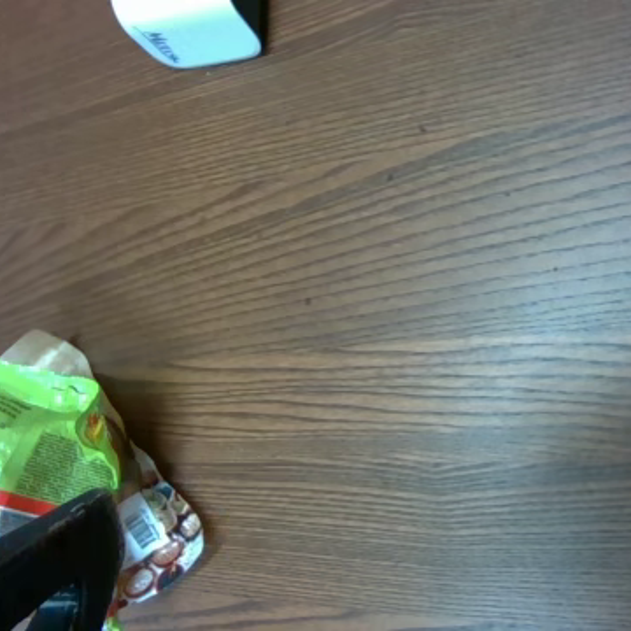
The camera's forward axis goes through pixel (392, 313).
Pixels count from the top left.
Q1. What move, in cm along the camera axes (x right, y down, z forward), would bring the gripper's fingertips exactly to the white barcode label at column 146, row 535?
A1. -16.5, 11.4, 28.4

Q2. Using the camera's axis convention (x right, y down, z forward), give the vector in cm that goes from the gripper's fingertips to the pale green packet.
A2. -22.1, 3.6, 25.0

